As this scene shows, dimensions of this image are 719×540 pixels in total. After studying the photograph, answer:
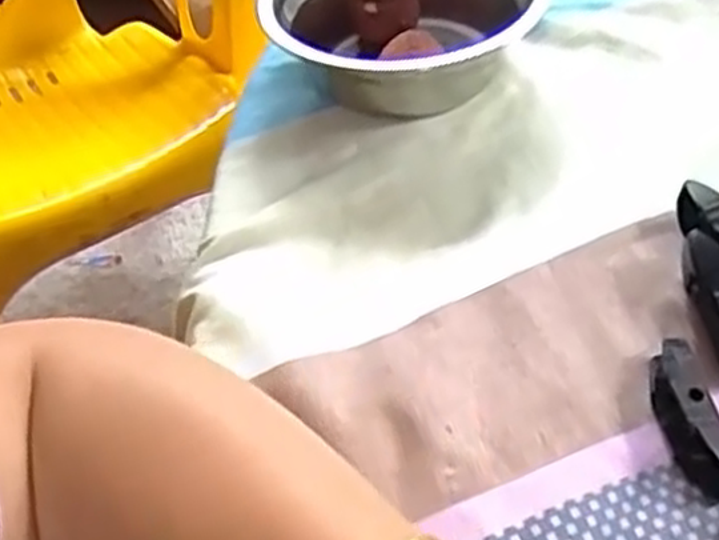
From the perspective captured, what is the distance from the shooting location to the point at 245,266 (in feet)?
1.262

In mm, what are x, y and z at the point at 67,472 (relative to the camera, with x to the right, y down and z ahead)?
(-81, 56, 263)

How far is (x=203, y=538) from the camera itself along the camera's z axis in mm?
241

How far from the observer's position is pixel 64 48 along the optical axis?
1.371 m

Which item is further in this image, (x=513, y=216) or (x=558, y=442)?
(x=513, y=216)

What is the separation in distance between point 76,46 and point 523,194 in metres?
1.117

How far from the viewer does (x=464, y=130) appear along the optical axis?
0.435 m

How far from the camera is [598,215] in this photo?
1.250 feet

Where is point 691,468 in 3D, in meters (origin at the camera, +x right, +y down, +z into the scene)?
(0.103, 0.061, 0.310)

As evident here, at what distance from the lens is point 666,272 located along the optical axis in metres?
0.357

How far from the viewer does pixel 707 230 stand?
0.349m

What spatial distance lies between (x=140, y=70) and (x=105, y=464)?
1108 mm

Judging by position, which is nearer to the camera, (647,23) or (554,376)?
(554,376)

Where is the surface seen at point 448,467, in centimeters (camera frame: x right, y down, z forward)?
(2.7, 6.1, 30.9)

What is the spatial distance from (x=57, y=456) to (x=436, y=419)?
0.121 m

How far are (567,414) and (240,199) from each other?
0.572 ft

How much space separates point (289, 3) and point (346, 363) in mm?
209

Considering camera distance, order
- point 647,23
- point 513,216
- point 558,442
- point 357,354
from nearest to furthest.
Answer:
point 558,442, point 357,354, point 513,216, point 647,23

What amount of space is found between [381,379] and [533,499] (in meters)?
0.065

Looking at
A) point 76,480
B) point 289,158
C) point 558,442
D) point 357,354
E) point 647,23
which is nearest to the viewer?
point 76,480

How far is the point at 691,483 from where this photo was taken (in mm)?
308

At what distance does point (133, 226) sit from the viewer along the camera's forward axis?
111.9 centimetres

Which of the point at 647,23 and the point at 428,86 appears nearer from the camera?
the point at 428,86
